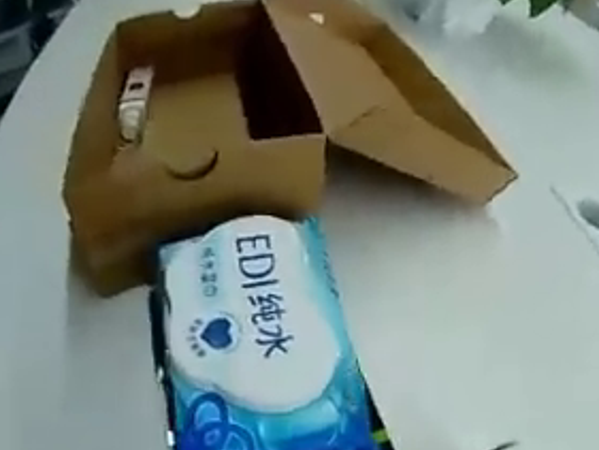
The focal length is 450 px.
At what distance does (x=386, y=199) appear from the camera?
13.92 inches

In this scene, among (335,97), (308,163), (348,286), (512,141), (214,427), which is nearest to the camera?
(214,427)

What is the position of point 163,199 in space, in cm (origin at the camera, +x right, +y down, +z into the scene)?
(-7.8, -1.8, 25.0)

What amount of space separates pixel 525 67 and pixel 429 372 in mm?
553

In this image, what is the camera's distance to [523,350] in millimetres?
258

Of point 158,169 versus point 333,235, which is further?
point 333,235

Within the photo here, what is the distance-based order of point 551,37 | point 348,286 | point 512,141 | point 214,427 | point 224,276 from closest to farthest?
point 214,427, point 224,276, point 348,286, point 512,141, point 551,37

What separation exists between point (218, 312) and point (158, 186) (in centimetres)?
8.8

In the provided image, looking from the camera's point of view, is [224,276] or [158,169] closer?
[224,276]

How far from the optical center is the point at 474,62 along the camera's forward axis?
0.577 m

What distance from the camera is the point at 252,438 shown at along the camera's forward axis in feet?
0.544

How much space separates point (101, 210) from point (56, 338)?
0.095 m

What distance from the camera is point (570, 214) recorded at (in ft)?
1.185

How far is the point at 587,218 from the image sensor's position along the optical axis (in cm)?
36.0

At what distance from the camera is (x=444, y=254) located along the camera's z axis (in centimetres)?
31.4

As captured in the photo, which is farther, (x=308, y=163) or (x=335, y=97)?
(x=335, y=97)

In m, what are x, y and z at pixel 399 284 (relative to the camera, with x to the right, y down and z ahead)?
(0.067, 0.040, 0.293)

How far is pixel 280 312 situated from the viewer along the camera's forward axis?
0.648 feet

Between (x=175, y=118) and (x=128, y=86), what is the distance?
6.7 centimetres

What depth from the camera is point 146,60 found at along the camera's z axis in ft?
1.497

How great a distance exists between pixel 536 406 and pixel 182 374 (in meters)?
0.206

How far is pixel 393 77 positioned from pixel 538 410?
36.7 cm

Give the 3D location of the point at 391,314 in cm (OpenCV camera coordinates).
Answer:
(5.8, 5.7, 27.7)
